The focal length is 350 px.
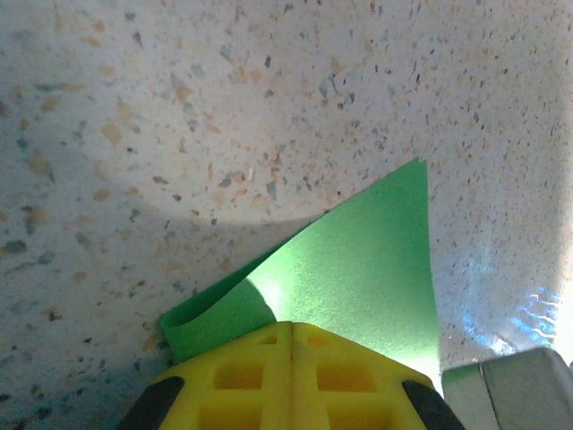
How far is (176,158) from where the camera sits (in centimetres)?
6.5

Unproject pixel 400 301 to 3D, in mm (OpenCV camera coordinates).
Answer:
(42, 32, 127)

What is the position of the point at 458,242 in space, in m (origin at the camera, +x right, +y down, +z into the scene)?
(0.074, 0.012, 0.150)

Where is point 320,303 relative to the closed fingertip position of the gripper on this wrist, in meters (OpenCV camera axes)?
(0.008, -0.009, 0.006)

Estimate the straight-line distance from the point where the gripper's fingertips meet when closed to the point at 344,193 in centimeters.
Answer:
4.3

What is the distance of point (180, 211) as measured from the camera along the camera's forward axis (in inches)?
2.67

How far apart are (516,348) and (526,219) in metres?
0.105

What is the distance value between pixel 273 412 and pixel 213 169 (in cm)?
4.5

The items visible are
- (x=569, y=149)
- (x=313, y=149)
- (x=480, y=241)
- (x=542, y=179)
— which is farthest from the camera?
(x=569, y=149)

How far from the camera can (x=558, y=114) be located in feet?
0.642

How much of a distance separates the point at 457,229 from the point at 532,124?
0.080 m

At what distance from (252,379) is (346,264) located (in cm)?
4.4

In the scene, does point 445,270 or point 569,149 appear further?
point 569,149

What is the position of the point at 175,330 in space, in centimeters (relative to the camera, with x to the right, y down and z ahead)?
(-2.3, 2.4, 7.2)

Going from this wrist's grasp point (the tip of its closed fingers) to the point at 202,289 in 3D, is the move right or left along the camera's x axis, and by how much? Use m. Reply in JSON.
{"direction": "left", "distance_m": 0.019}

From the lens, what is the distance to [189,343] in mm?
75

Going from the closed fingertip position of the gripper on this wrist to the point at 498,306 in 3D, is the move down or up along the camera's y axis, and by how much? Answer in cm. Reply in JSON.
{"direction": "down", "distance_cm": 2.0}

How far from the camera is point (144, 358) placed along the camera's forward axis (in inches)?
2.74

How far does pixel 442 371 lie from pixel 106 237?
169 mm

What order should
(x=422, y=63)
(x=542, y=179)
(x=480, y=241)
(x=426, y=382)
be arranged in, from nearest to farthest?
(x=426, y=382) → (x=422, y=63) → (x=480, y=241) → (x=542, y=179)

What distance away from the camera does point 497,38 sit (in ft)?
0.436

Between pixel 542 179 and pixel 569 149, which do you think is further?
pixel 569 149

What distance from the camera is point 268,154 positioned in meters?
0.078

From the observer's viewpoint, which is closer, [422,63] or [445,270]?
[422,63]

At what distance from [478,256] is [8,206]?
0.179 metres

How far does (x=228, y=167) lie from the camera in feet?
0.238

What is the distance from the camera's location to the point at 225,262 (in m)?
0.077
